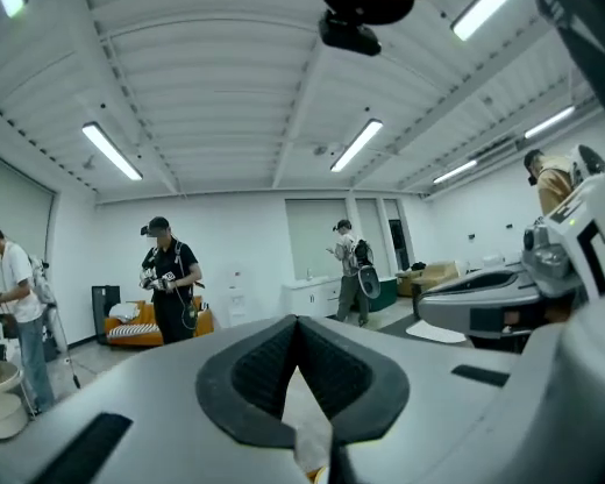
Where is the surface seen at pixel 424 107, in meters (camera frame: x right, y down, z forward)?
(1.666, -1.780, 1.734)

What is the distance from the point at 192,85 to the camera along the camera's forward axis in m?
1.14

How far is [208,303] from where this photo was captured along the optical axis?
2.76 meters

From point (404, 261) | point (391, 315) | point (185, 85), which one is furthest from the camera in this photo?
point (404, 261)

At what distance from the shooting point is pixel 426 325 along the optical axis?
0.67 meters

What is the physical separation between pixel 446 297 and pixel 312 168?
3356 millimetres

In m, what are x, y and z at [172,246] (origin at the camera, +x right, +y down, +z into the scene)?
(-1.161, 0.048, 1.355)

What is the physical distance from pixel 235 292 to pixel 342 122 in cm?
298.1

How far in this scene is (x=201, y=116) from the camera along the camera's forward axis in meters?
1.56

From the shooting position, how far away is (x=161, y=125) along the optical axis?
57.55 inches

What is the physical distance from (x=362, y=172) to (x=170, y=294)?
381.7cm

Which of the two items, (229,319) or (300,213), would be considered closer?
(229,319)

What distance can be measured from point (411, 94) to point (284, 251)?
315.2cm

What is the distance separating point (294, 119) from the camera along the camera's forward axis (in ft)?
5.62

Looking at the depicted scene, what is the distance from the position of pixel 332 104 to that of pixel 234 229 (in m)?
2.55

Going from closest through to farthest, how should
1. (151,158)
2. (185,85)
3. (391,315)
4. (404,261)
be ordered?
(185,85) → (151,158) → (391,315) → (404,261)

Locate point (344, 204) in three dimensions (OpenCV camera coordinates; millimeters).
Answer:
(1010, -891, 4053)

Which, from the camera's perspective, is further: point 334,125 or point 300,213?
point 300,213

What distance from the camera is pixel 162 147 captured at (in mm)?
1812

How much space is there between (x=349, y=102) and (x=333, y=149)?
77.8 cm

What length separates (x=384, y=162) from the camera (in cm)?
288.9

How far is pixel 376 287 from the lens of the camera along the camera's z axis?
2368 millimetres

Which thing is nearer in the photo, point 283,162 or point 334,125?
point 334,125
